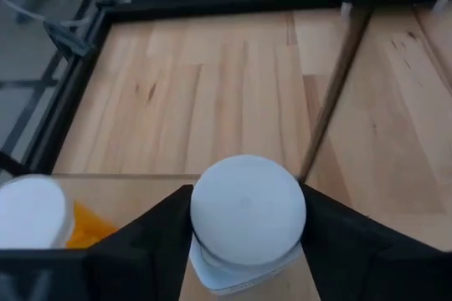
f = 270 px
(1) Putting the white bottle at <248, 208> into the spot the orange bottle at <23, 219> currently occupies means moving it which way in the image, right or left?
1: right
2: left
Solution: 2: left
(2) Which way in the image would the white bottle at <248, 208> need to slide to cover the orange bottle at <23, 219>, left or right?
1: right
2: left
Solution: 2: left
